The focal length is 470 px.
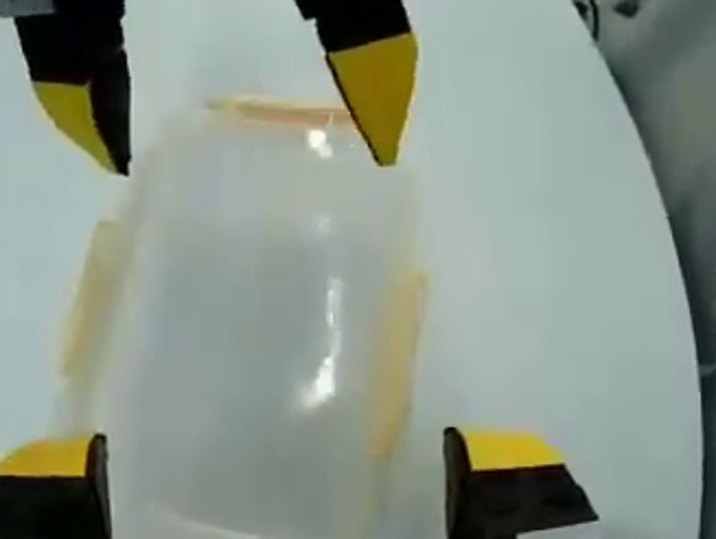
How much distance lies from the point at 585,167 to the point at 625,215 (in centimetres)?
3.8

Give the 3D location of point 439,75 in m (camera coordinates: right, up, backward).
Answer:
(0.054, 0.119, -0.271)

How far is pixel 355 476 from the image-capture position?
0.195 metres

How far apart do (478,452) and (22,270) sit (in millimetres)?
250

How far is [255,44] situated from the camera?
10.85 inches

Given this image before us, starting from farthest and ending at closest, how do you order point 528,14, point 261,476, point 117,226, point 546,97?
1. point 528,14
2. point 546,97
3. point 117,226
4. point 261,476

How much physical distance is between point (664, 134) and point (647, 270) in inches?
4.47

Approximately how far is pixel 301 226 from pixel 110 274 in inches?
4.09

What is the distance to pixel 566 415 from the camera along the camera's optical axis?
0.207m

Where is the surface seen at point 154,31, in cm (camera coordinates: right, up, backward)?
(-14.2, 17.0, -28.0)

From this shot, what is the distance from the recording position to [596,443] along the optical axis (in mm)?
202

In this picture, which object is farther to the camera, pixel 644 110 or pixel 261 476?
pixel 644 110

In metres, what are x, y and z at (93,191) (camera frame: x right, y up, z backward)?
(-0.152, 0.043, -0.235)

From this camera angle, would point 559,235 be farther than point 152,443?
Yes

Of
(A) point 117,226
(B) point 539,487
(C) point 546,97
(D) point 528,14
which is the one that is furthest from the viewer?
(D) point 528,14

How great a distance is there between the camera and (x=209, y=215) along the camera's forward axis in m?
0.233

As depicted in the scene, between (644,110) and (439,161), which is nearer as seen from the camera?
(439,161)

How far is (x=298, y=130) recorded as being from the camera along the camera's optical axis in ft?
0.829

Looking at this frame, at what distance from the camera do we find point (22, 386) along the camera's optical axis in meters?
0.194

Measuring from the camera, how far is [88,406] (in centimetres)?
19.5

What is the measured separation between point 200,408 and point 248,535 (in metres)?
0.065

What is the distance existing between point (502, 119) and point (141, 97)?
0.745 feet

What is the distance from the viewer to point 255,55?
272 millimetres
